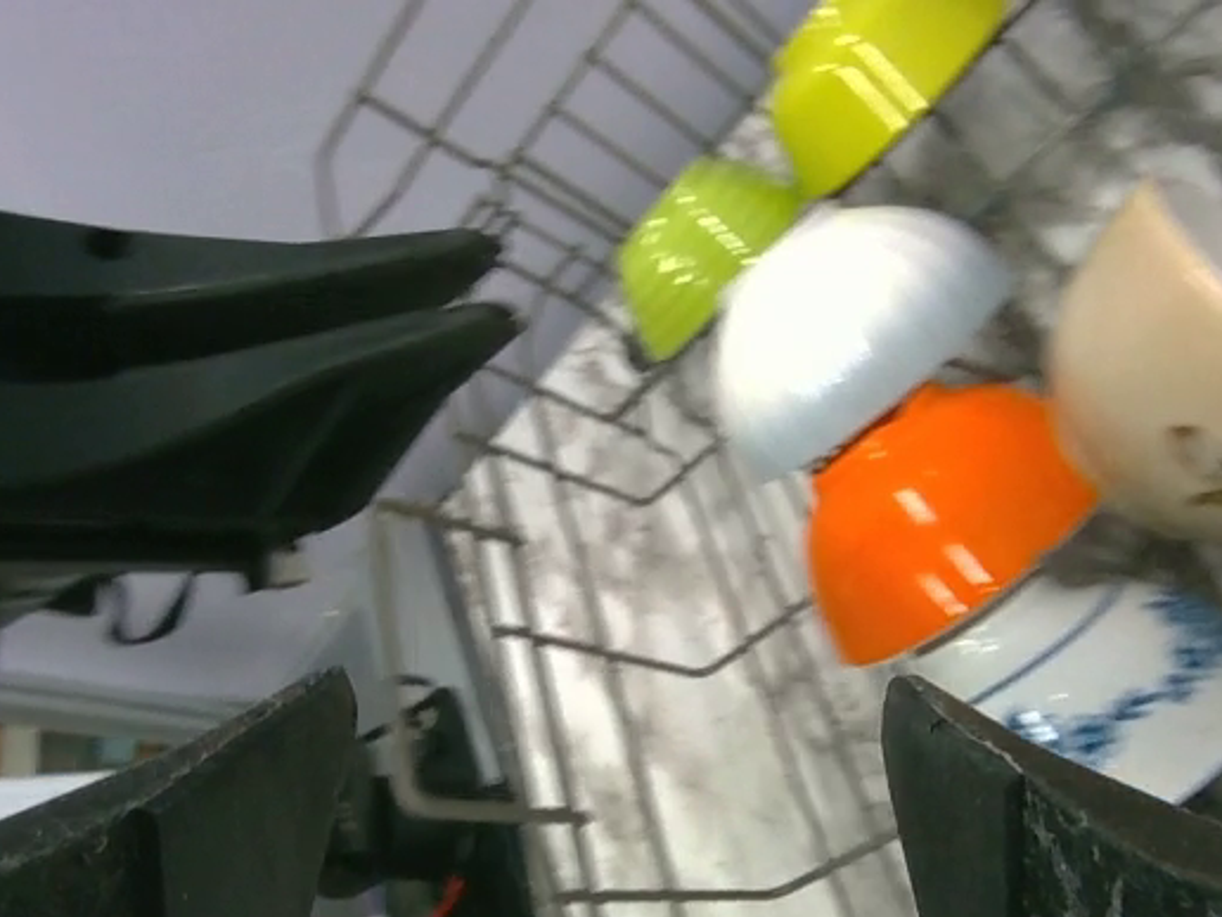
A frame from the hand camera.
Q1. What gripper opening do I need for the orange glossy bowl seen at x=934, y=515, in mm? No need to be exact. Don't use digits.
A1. ninety millimetres

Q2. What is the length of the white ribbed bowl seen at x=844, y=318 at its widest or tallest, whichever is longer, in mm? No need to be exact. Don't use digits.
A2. one hundred five millimetres

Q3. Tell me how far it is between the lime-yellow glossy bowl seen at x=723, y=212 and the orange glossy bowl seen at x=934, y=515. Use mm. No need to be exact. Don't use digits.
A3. two hundred seven millimetres

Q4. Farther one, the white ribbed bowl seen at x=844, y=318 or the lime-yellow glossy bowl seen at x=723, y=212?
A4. the lime-yellow glossy bowl

